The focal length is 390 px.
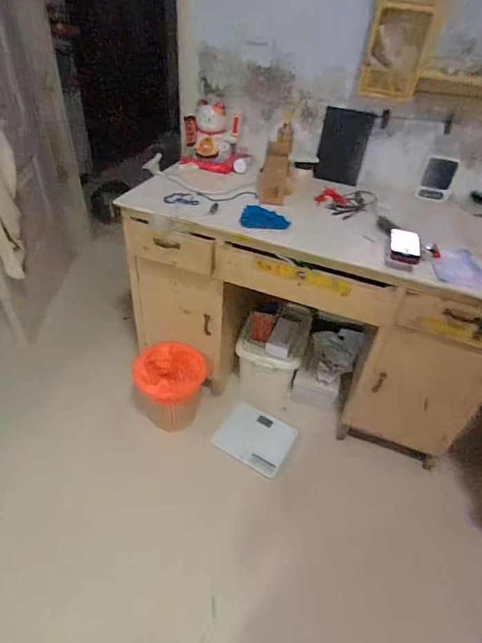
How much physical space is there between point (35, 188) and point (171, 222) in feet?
3.853

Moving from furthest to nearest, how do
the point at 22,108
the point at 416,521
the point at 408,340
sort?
the point at 22,108 → the point at 416,521 → the point at 408,340

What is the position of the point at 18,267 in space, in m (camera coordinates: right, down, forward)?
(-0.977, -0.238, 1.733)

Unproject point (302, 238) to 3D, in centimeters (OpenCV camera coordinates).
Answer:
(21.2, -28.6, 136.6)

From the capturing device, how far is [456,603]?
1.427 metres

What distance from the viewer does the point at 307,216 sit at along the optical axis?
4.707 feet

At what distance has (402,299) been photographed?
3.946 feet

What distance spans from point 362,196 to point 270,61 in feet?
2.137

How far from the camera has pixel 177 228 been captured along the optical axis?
1292mm

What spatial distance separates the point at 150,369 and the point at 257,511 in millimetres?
708

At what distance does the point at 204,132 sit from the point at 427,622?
209.3cm

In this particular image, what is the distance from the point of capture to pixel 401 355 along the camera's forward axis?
4.302 feet

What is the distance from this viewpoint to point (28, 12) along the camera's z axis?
6.233 ft

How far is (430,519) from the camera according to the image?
61.85 inches

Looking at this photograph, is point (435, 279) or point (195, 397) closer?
point (435, 279)

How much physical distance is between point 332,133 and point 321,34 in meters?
0.348

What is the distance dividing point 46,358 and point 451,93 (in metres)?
2.139

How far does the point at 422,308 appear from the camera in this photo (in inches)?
47.16

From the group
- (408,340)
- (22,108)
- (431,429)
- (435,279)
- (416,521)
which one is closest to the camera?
(435,279)

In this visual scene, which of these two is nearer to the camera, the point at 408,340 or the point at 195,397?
the point at 408,340

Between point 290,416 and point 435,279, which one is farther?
point 290,416

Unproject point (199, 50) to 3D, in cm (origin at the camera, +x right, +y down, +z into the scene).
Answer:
(-17.5, -113.2, 164.6)

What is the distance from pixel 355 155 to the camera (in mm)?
1655
